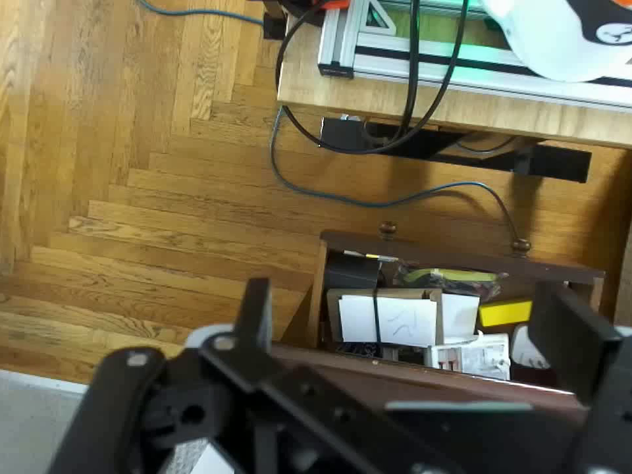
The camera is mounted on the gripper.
(1) Would you say point (565, 405) lies more than 1000 millimetres from where the camera is?
Solution: No.
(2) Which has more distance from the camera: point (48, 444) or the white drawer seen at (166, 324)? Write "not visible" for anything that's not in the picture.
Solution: not visible
(3) What distance separates point (477, 53) from the open drawer seen at (541, 266)? Write "not visible" for anything that's not in the picture.
Solution: Approx. 301 millimetres.
